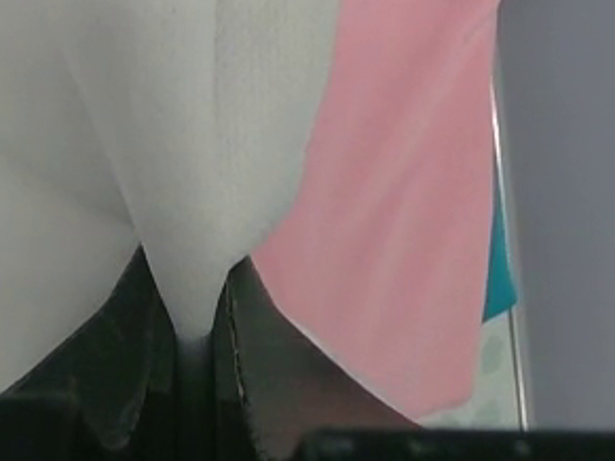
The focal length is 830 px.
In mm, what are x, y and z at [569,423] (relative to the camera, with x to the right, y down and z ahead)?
(10, 8, 35)

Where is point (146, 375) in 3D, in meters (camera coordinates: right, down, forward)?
(-0.016, 0.014, 0.083)

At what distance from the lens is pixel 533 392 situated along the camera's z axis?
0.500m

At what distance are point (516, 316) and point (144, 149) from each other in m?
0.386

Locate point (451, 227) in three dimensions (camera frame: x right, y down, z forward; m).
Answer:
(0.058, -0.002, 0.357)

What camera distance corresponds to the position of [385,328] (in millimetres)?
340

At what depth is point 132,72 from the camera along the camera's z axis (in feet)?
0.355

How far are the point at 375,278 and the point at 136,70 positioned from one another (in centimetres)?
23.5

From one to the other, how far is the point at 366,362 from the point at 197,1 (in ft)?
0.804

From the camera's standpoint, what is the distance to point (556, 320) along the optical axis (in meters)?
0.484

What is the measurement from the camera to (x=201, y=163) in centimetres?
11.3

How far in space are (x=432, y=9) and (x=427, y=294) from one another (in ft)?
0.385

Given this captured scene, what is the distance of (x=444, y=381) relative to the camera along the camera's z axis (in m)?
0.363

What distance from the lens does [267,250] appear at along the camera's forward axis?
0.301 m

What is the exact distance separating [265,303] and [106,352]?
0.026 m

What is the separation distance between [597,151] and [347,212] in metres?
0.188

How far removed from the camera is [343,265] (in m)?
0.324

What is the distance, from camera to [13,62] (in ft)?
0.537
